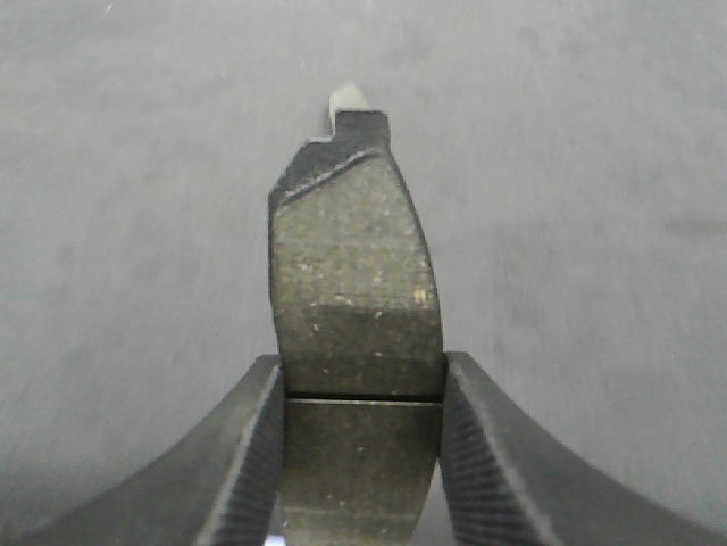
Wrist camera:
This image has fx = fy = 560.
> Depth to pixel column 400, row 402, please. (in cm) No need to be exact.
12 centimeters
> What depth does the camera see pixel column 398, row 137 at, in cm? No need to be exact.
46 centimeters
> how much behind pixel column 320, row 223 is pixel column 509, row 345
(in cm) No need to be exact.
24 centimeters
> What distance is pixel column 570, row 393 from the camera at, in cm? No need to be exact.
33 centimeters
> Pick the nearer of pixel column 601, row 340 and pixel column 362, row 367.
pixel column 362, row 367
